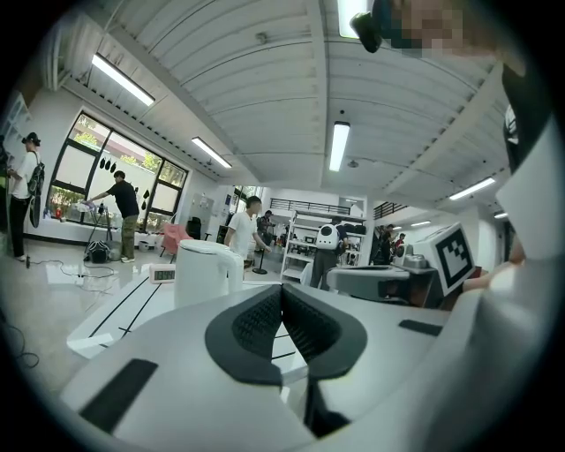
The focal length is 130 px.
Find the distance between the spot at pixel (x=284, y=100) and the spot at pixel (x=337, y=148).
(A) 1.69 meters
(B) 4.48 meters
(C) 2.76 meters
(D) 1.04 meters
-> (D)
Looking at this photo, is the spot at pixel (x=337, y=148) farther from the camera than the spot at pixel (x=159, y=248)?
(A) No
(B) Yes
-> (A)
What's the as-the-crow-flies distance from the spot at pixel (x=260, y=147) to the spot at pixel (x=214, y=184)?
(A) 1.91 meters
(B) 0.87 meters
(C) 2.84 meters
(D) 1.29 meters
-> (C)
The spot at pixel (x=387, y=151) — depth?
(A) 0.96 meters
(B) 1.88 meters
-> (B)
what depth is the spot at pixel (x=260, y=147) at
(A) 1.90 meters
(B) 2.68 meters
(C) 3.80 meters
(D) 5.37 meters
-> (B)
